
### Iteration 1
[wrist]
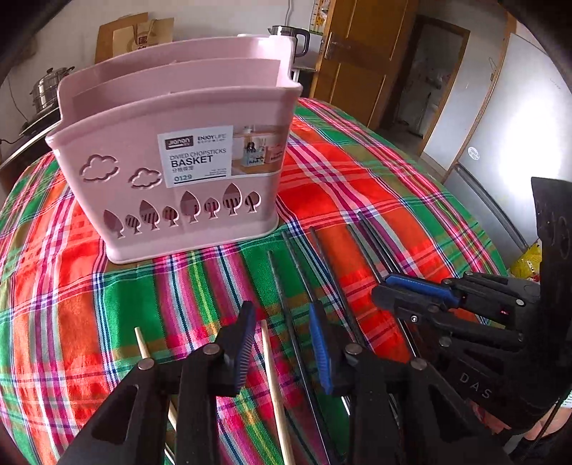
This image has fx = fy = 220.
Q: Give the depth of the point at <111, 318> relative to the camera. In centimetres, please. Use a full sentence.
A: From the viewpoint of this photo, the point at <111, 318> is 10.6 centimetres away.
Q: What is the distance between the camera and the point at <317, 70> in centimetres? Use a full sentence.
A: The camera is separated from the point at <317, 70> by 89.7 centimetres.
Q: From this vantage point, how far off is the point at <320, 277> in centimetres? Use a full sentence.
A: Relative to the camera, the point at <320, 277> sits at a depth of 15.3 centimetres.

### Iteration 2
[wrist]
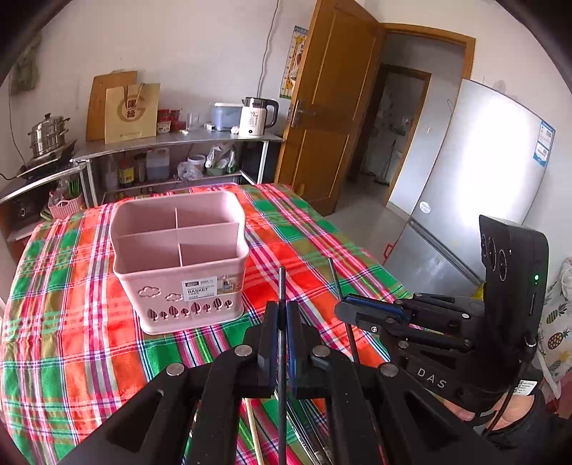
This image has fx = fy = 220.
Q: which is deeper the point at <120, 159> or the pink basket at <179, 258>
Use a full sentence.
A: Out of the point at <120, 159> and the pink basket at <179, 258>, the one further from the camera is the point at <120, 159>.
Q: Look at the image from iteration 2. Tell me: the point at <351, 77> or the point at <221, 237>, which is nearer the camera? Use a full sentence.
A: Of the point at <351, 77> and the point at <221, 237>, the one in front from the camera's view is the point at <221, 237>.
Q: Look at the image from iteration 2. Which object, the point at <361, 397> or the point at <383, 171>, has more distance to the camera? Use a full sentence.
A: Of the pair the point at <361, 397> and the point at <383, 171>, the one farther out is the point at <383, 171>.
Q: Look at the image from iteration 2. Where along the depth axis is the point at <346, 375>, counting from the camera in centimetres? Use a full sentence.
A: The picture puts the point at <346, 375> at a depth of 6.5 centimetres.
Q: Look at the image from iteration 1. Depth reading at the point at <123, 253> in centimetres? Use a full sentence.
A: The distance between the camera and the point at <123, 253> comes out to 13.1 centimetres.
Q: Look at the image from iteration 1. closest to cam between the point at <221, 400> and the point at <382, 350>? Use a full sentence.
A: Depth-wise, of the point at <221, 400> and the point at <382, 350>, the nearer is the point at <221, 400>.
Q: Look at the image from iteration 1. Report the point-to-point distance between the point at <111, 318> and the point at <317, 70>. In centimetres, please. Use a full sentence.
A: The actual distance between the point at <111, 318> and the point at <317, 70> is close to 134.0 centimetres.
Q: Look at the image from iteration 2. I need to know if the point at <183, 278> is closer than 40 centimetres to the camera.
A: yes
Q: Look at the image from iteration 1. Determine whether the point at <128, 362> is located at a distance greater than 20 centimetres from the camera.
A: no
